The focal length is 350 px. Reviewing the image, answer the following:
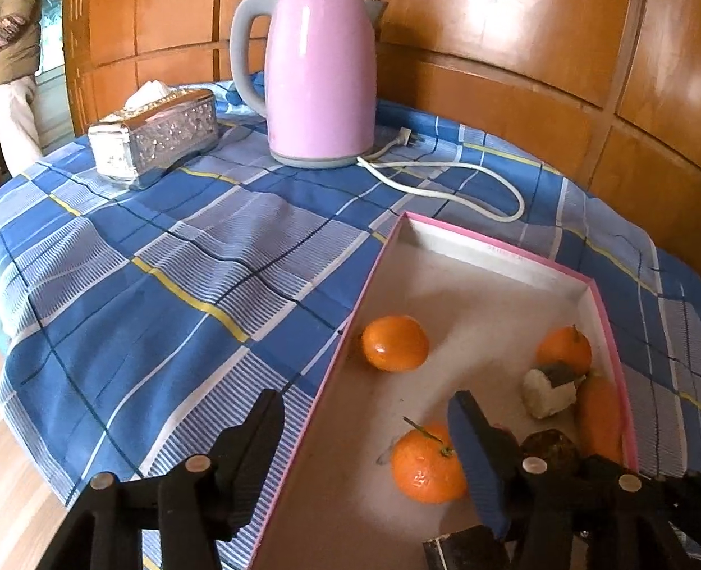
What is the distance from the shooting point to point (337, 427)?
16.7cm

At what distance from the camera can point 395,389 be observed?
190mm

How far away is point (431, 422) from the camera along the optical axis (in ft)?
0.57

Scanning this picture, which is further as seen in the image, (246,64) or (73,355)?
(246,64)

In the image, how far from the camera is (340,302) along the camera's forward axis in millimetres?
243

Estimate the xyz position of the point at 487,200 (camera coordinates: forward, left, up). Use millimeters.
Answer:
(389, -166, 105)

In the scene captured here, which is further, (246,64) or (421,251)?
(246,64)

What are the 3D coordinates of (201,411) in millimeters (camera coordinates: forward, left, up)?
(168, 83, -69)

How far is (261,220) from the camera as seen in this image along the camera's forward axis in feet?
1.01

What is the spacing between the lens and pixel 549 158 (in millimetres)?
440

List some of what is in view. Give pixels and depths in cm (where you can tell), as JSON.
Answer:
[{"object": "person", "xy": [3, 43]}, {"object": "pink-rimmed tray", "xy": [486, 249], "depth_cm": 27.4}, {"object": "silver tissue box", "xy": [154, 136], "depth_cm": 35.9}, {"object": "loose white cord", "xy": [452, 183]}, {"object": "pink kettle", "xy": [320, 81], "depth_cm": 34.6}]

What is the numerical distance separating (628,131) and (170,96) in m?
0.66

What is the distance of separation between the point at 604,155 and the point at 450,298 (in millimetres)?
396

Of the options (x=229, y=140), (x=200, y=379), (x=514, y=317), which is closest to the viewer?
(x=200, y=379)

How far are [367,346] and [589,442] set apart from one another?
149mm

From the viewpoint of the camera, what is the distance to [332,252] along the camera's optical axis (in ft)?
0.93

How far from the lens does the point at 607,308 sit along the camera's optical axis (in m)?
0.27

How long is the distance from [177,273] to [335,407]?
0.564 ft
